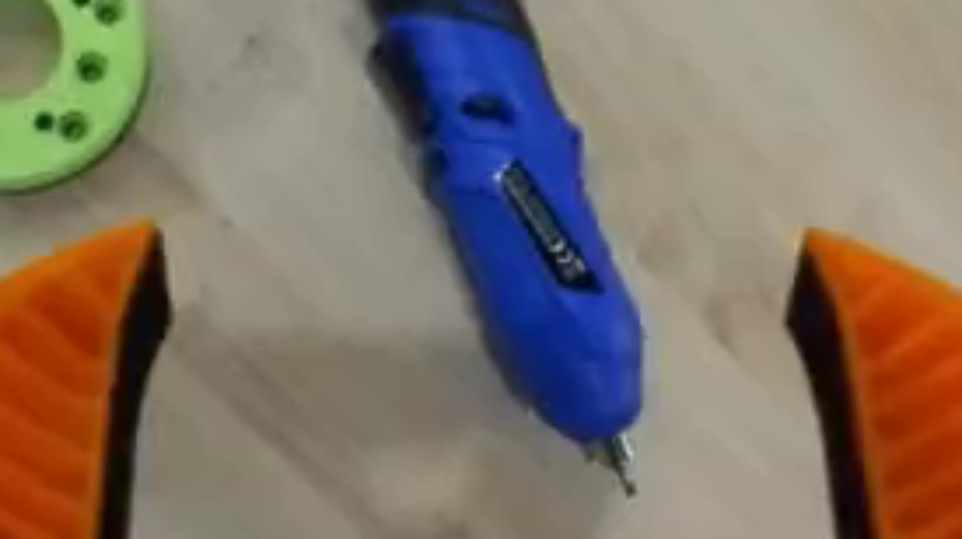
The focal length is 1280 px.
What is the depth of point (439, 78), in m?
0.374
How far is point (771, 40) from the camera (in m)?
0.474
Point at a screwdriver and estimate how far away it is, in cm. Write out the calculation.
Position in the image: (456, 50)
Edge pixels: (436, 201), (582, 142)
Size in the image = √((582 - 436)² + (201 - 142)²) = 157 px
True size ≈ 4.8 cm
Distance = focal length × true size / size in the image = 1280 × 4.8 / 157 = 39.1 cm
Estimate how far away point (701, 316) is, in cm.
47.6
